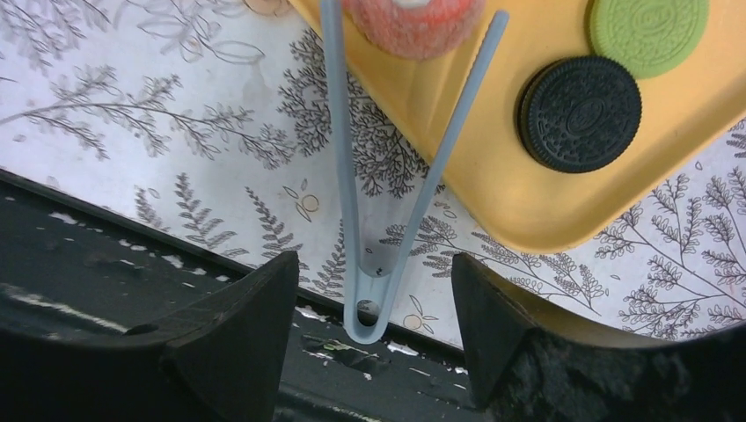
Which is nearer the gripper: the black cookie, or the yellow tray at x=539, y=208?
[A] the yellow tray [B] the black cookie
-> [A] the yellow tray
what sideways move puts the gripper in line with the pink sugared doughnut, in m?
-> 0.014 m to the right
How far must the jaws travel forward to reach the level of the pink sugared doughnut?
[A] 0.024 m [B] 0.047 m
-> [B] 0.047 m
